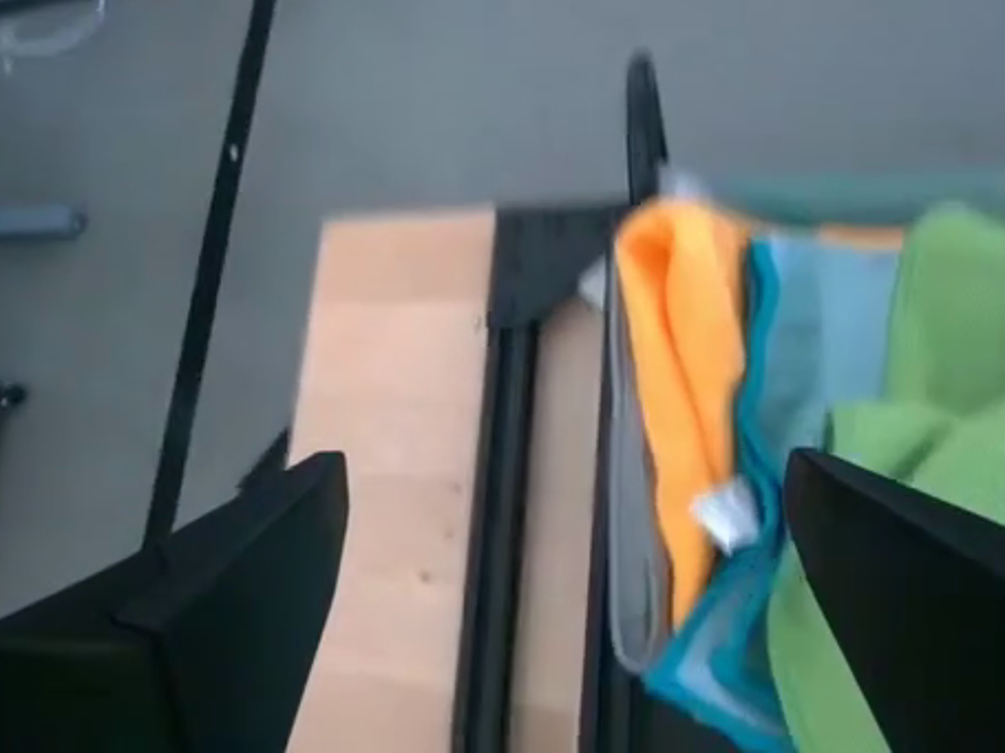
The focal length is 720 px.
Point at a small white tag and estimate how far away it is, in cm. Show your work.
Location: (723, 508)
Opposite edges: (715, 490), (743, 546)
Size in pixels = √((743 - 715)² + (546 - 490)²) = 63 px
Physical size ≈ 1.9 cm
Distance = focal length × physical size / size in pixels = 720 × 1.9 / 63 = 21.7 cm
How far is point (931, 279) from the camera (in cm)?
23.6
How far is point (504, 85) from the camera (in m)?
1.406
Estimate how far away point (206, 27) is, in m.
1.736
